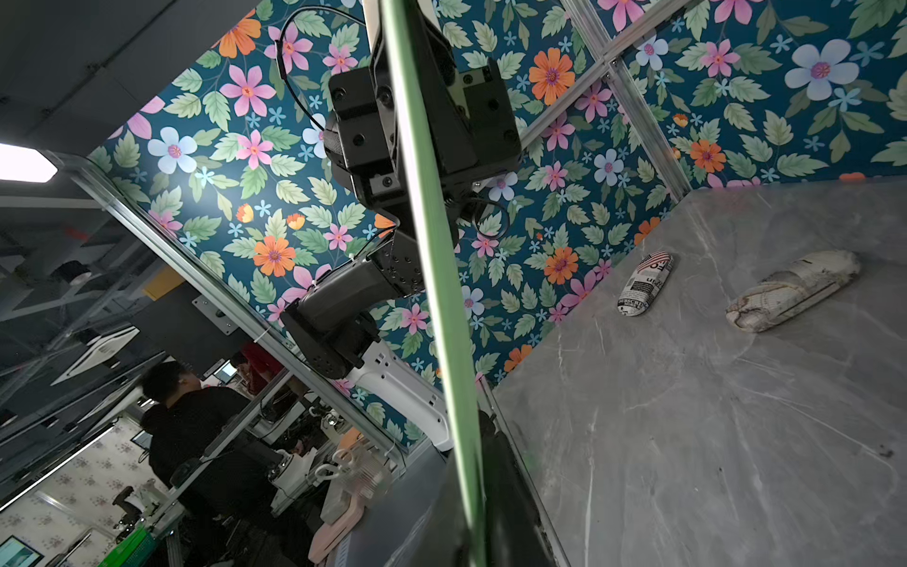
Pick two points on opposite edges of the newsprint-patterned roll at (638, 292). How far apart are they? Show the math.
Physical size ≈ 16.5 cm
Edge pixels: (624, 315), (666, 251)
Size in the image = √((666 − 624)² + (315 − 251)²) = 77 px
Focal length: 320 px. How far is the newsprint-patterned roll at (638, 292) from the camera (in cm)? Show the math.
Depth = focal length × physical size / size in the image = 320 × 16.5 / 77 = 68.6 cm
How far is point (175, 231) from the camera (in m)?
0.686
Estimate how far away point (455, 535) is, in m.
0.063
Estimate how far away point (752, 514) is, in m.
0.330
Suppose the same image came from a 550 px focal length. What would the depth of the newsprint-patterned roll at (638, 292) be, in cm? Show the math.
Depth = focal length × physical size / size in the image = 550 × 16.5 / 77 = 117.9 cm
